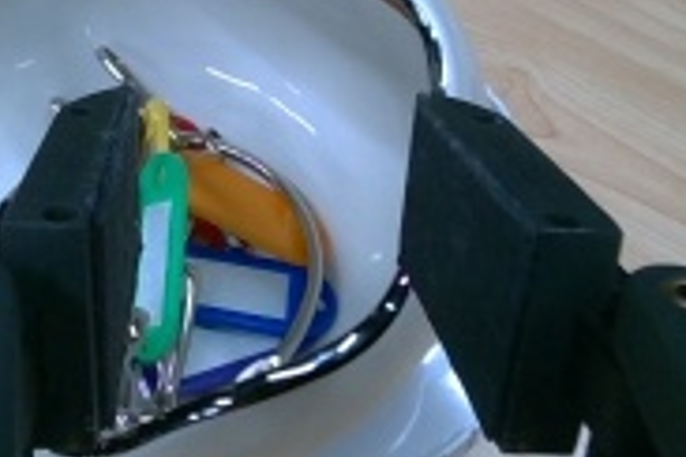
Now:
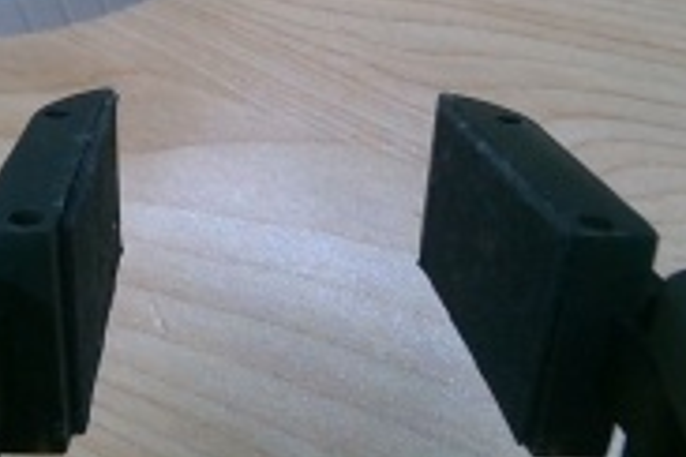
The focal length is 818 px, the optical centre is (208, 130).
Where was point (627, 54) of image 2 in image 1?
out of view
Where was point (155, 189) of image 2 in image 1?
out of view
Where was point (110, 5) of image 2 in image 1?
out of view
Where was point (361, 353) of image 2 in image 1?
out of view
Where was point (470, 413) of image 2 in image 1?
out of view
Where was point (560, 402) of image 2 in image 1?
on the gripper
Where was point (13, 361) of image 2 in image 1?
on the gripper
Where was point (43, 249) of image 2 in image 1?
on the gripper
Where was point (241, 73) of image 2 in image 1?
out of view
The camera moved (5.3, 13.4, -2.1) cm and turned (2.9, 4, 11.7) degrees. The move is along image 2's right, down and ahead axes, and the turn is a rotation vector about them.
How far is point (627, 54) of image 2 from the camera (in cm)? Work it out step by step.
Match in image 1: out of view, so can't triangulate
Depth ≈ 18.2 cm
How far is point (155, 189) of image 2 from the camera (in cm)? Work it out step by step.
Match in image 1: out of view, so can't triangulate
Depth ≈ 18.1 cm
